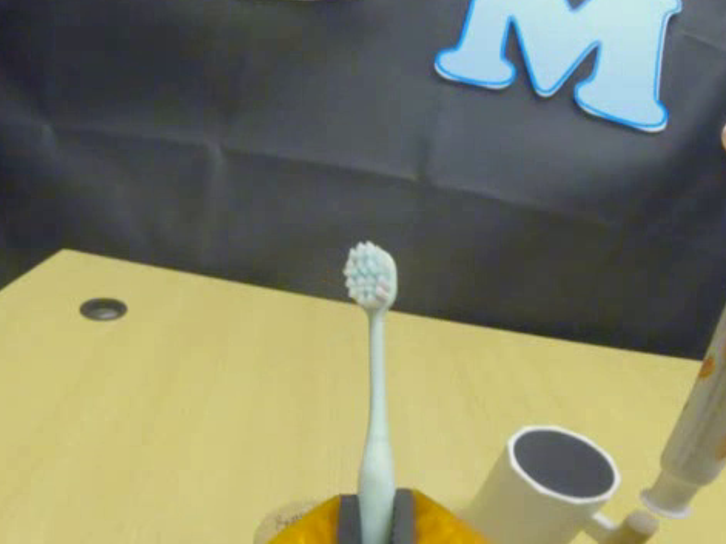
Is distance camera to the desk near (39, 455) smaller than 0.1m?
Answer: no
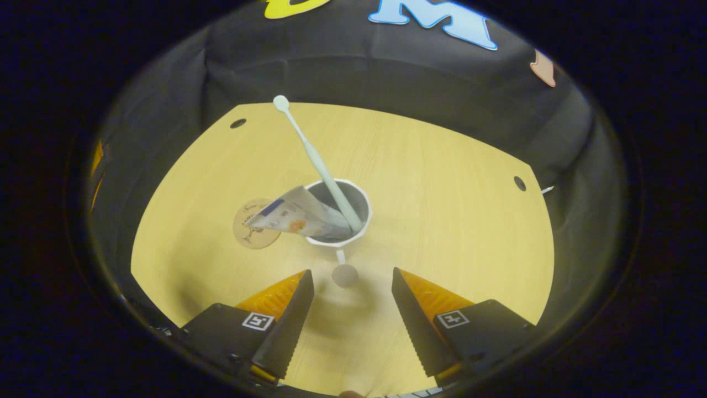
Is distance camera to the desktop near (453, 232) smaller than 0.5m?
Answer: yes
